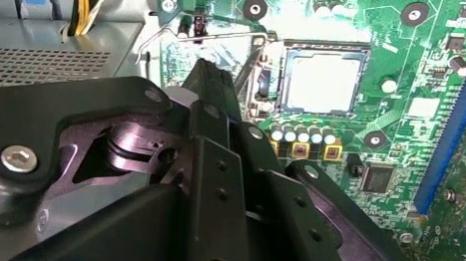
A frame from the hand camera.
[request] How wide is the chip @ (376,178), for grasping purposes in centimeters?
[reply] The chip @ (376,178): about 1.6 cm.
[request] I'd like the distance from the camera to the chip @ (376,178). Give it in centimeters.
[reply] That's 24.0 cm.
